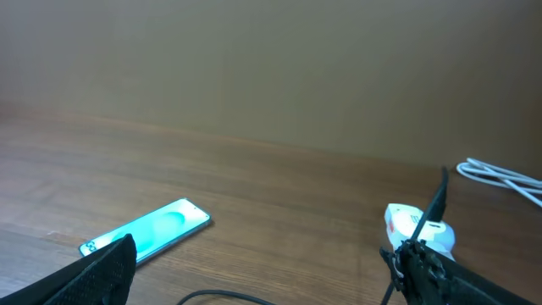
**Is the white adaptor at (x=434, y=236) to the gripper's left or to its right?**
Right

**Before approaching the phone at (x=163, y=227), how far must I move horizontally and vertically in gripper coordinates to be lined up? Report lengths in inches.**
5.4 inches to the left / 6.4 inches down

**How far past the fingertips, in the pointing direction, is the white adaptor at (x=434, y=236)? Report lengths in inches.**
About 6.7 inches

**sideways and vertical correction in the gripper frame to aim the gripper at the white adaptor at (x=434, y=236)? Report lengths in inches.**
7.4 inches to the right / 5.7 inches down

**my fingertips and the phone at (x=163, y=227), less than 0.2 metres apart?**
No

